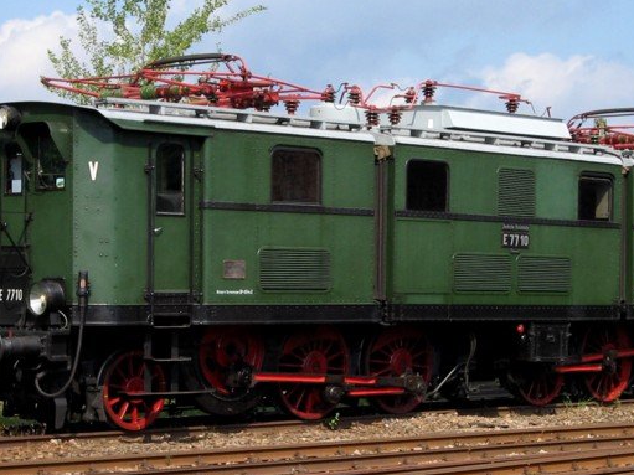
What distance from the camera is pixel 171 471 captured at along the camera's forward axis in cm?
1126

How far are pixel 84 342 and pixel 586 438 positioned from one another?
5981 millimetres

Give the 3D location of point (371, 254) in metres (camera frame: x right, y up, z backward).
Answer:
(0.70, -0.22, -15.61)

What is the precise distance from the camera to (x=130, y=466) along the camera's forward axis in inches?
483

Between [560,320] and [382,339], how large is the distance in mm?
2885

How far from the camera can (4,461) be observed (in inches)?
467

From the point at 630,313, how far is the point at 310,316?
5.76 m

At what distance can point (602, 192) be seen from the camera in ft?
59.0

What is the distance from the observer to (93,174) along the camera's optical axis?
13688mm

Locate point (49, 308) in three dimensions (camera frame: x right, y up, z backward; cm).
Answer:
(-293, -78, -1345)

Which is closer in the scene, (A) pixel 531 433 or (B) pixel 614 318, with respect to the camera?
(A) pixel 531 433

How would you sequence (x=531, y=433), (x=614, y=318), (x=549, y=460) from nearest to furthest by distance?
(x=549, y=460) → (x=531, y=433) → (x=614, y=318)

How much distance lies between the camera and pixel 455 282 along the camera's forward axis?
16.2m

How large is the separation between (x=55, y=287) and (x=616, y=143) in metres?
10.0

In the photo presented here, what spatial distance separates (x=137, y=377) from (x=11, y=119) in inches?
130

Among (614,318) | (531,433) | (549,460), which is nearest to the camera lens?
(549,460)

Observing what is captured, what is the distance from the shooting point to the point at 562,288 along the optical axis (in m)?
17.4

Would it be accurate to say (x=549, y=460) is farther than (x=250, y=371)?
No

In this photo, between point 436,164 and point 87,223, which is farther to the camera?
point 436,164

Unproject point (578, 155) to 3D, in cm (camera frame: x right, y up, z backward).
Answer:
(380, 119, -1760)

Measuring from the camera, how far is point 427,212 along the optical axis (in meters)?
16.0

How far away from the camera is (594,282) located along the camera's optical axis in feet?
58.2

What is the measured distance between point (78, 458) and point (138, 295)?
2190 mm
